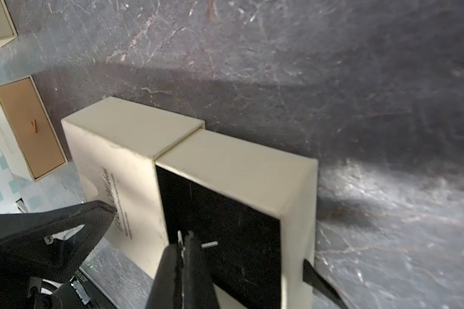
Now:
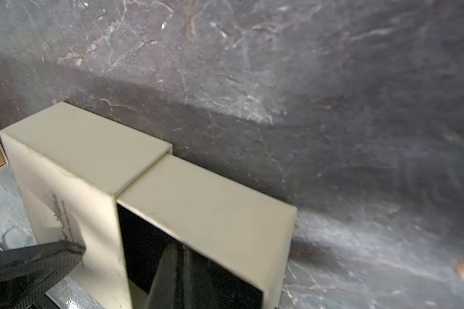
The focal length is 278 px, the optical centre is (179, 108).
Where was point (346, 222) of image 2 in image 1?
[370, 175]
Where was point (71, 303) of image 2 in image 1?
[124, 297]
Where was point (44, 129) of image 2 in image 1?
[96, 116]
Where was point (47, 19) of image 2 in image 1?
[97, 24]
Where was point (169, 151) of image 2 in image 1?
[202, 127]
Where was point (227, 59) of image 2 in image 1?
[246, 32]
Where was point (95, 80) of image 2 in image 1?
[137, 71]
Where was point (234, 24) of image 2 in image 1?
[249, 0]
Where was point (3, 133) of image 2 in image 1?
[64, 121]
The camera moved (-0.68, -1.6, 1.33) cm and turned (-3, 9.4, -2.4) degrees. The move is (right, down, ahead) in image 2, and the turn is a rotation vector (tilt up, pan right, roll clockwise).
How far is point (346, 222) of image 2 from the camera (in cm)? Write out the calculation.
In image 1: (370, 175)
Lens distortion: small, but non-square pixels can throw off triangulation
Depth ~ 8.8 cm
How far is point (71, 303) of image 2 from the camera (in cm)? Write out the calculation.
In image 1: (124, 297)
Lens distortion: small, but non-square pixels can throw off triangulation
Depth ~ 31.4 cm
